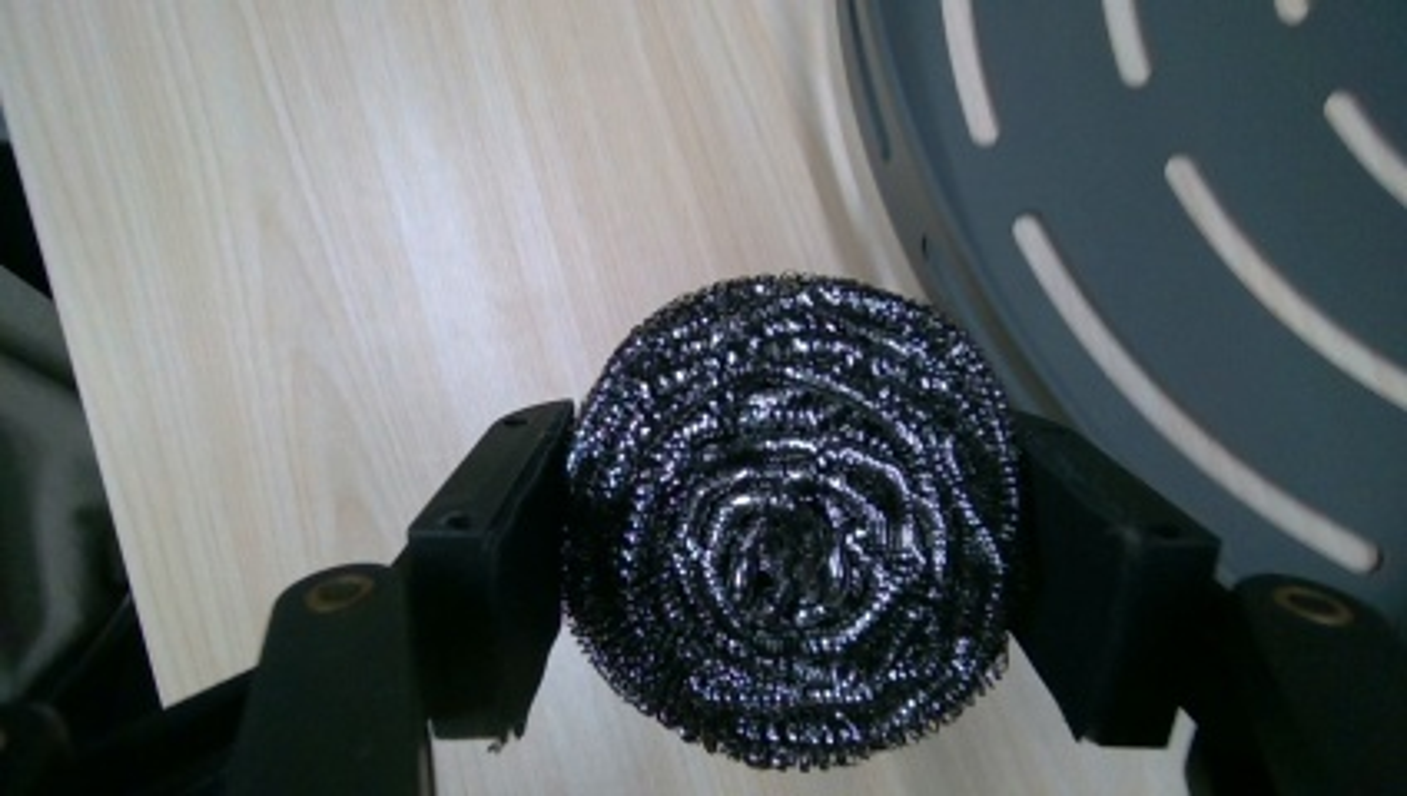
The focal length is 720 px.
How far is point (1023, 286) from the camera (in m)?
0.183
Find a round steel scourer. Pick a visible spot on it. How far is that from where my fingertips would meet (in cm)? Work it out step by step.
Where the fingertips would meet: at (759, 439), depth ≈ 11.2 cm
Round steel scourer: at (788, 555), depth ≈ 6.8 cm
Forward = object depth − fingertip depth = 6.8 − 11.2 = -4.4 cm
Right of the fingertips ≈ -0.1 cm
Down from the fingertips ≈ 0.8 cm
Distance = √(forward² + right² + down²) = √((-4.4)² + (-0.1)² + 0.8²) = 4.5 cm
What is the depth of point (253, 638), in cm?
20.1
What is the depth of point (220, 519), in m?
0.204
